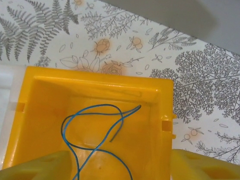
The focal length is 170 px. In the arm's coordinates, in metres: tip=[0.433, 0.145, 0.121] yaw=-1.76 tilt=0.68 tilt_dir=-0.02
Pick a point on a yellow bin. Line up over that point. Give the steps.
Yellow bin: at (164, 102)
Going straight down, the gripper lands at: (131, 145)
Offset right in the picture ≈ 0.030 m
Offset up in the picture ≈ 0.035 m
Picture right, in the arm's axes = (cos(yaw), sin(yaw)) = (cos(-1.76), sin(-1.76)) = (-0.188, -0.982)
Picture up, in the arm's axes = (-sin(yaw), cos(yaw)) = (0.982, -0.188)
Move = offset right * picture right + offset up * picture up = 0.030 * (-0.188, -0.982) + 0.035 * (0.982, -0.188) = (0.029, -0.036) m
Target = tip + move = (0.433, 0.145) + (0.029, -0.036) = (0.462, 0.109) m
Distance to move = sqrt(0.029^2 + (-0.036)^2) = 0.046 m
Lined up before moving (within 0.02 m)? 0.046 >= 0.02, so no
